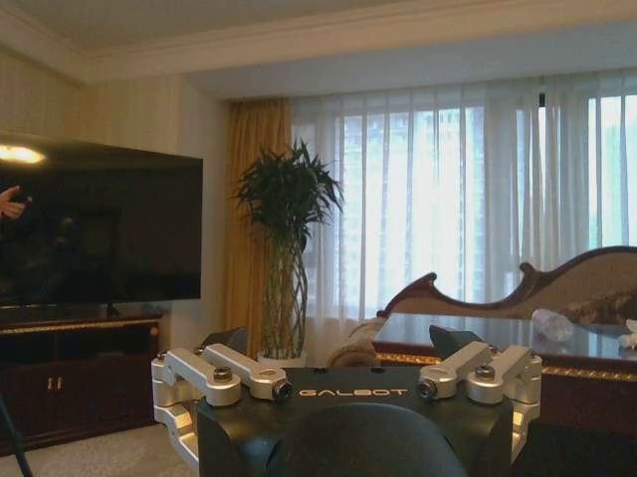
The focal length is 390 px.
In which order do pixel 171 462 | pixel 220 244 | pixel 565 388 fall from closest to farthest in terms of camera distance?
pixel 565 388, pixel 171 462, pixel 220 244

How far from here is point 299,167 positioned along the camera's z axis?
97.69 inches

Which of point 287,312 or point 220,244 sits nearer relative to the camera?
point 287,312

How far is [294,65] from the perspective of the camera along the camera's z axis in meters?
2.542

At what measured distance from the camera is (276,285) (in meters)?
2.547

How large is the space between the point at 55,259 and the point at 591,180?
3.519 m

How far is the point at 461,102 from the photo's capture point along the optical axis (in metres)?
3.043

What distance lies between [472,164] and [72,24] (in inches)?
114.94

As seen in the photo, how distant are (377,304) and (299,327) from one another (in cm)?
84.7

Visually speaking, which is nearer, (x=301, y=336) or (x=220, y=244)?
(x=301, y=336)

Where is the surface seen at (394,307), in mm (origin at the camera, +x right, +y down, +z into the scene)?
(482, 418, 2478)

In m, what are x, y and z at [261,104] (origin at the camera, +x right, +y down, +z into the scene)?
(-0.481, -1.155, 3.296)

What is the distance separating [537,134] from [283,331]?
2.354m

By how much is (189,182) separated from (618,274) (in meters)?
2.596

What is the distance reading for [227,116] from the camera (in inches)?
130.36

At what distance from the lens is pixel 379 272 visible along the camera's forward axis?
316.4 centimetres

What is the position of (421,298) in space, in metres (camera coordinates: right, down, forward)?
(0.653, 0.361, 2.477)

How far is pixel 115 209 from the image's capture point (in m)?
2.267

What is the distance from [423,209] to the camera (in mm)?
3093

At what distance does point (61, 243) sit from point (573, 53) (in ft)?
10.311

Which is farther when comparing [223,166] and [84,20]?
[223,166]

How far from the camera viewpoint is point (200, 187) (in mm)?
2576

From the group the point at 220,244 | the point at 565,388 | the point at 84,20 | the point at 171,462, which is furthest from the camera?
the point at 220,244
